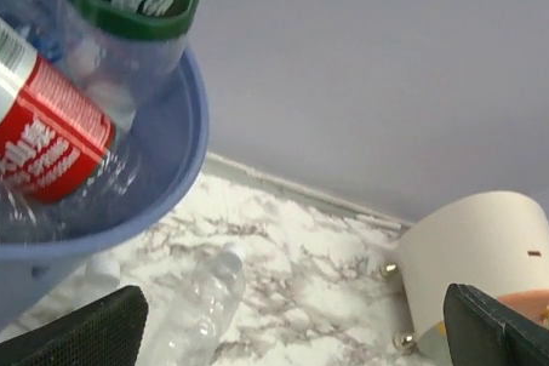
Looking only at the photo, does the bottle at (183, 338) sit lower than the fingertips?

Yes

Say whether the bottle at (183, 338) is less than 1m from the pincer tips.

Yes

